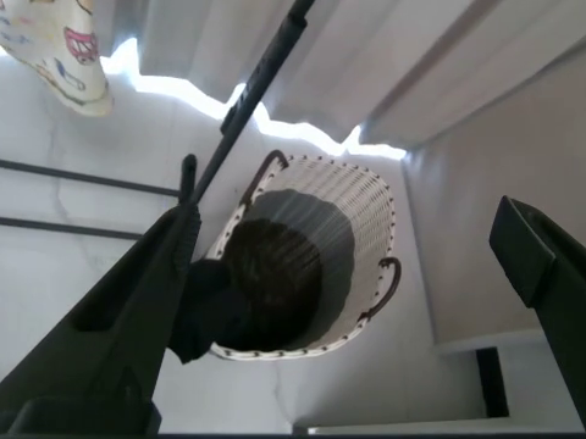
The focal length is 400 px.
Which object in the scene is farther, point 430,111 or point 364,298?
point 430,111

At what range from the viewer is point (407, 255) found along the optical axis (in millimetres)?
1428

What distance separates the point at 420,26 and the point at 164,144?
2.515 feet

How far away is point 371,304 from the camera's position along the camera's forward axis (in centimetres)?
74.4

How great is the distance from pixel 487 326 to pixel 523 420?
1.208 ft

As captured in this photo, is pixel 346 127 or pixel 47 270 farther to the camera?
pixel 346 127

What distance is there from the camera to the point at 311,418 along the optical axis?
3.570 feet

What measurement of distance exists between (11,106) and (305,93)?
2.546 ft

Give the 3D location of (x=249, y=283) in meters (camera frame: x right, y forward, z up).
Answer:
(-0.121, 1.108, -0.175)

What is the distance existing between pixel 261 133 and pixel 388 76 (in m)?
0.442

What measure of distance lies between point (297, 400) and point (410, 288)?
0.569 m

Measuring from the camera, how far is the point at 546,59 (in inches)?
44.64

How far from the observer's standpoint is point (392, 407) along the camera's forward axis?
1227mm

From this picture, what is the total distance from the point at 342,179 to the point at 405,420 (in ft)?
2.752

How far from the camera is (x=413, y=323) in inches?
53.25

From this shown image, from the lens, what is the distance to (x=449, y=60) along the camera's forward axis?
3.695 feet

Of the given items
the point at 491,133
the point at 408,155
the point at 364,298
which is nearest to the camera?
the point at 364,298

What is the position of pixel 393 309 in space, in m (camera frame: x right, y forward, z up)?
(0.340, 1.331, -0.303)

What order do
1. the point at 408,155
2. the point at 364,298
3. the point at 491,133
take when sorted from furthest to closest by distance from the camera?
1. the point at 408,155
2. the point at 491,133
3. the point at 364,298

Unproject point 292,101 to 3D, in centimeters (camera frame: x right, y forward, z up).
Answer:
(-0.3, 128.2, 38.5)

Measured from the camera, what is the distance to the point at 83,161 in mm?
1023

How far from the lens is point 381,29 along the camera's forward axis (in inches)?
40.53

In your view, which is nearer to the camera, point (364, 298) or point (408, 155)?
point (364, 298)
